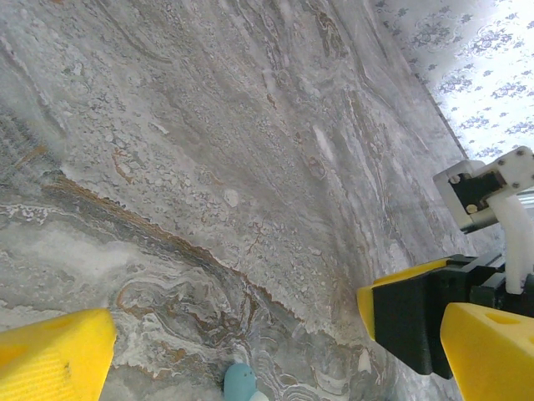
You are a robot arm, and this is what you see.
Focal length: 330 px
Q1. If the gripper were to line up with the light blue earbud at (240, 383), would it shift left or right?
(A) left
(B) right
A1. (A) left

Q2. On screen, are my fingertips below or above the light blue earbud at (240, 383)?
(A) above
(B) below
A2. (A) above

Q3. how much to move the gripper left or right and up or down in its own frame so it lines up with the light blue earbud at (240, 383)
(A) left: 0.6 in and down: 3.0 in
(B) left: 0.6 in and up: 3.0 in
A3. (A) left: 0.6 in and down: 3.0 in

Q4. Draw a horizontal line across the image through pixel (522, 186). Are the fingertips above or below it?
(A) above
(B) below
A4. (B) below

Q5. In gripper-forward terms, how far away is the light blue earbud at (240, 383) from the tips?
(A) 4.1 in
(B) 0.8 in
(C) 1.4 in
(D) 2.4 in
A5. (C) 1.4 in

